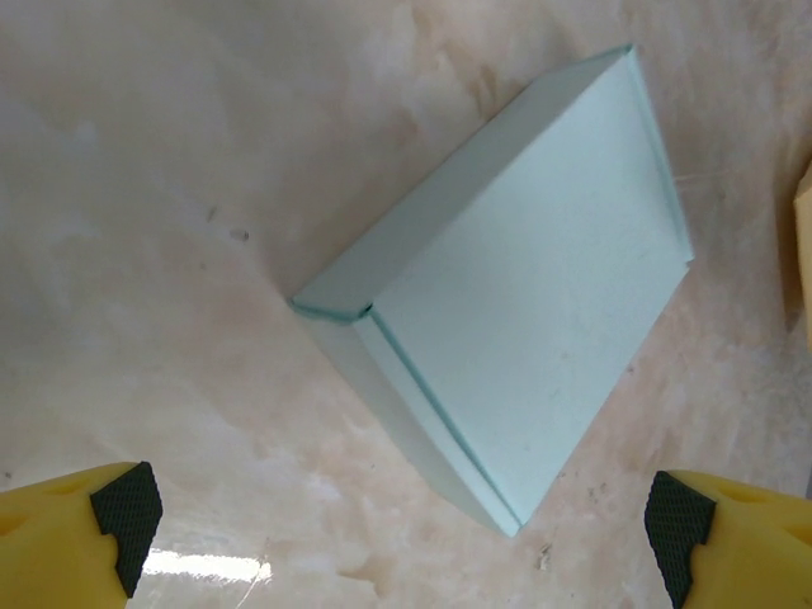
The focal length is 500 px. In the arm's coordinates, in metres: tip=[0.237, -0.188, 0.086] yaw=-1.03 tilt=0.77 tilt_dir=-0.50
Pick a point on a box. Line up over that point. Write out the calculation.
Box: pixel (508, 305)
Where the gripper would land: (247, 404)
Gap right in the image ≈ 0.066 m
Gap up in the image ≈ 0.030 m
Image right, in the arm's axes = (cos(yaw), sin(yaw)) = (cos(-1.03), sin(-1.03)) = (0.515, -0.857)
Image up, in the arm's axes = (-sin(yaw), cos(yaw)) = (0.857, 0.515)
Move = gap right × image right + gap up × image up = 0.066 × (0.515, -0.857) + 0.030 × (0.857, 0.515) = (0.060, -0.041) m
Goal = tip + move = (0.237, -0.188) + (0.060, -0.041) = (0.297, -0.229) m
Distance to move = √(0.060² + (-0.041)²) = 0.073 m
Already lined up (within 0.02 m)? 0.073 ≥ 0.02, so no
